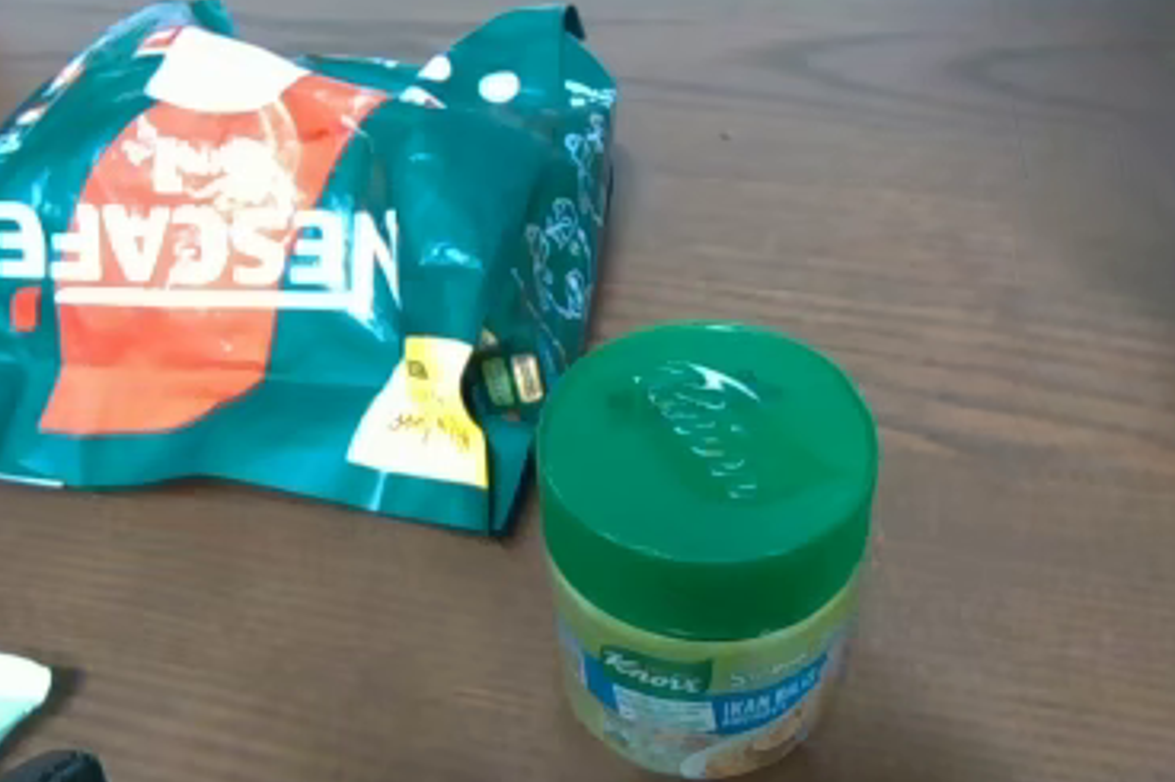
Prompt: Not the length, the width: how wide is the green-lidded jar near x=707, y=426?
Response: Around 5.9 centimeters.

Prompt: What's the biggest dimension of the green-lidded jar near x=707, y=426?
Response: Around 9.9 centimeters.

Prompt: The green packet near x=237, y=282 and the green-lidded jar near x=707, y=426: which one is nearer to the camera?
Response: The green-lidded jar.

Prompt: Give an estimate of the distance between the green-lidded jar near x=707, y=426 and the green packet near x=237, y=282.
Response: Around 15.9 centimeters.

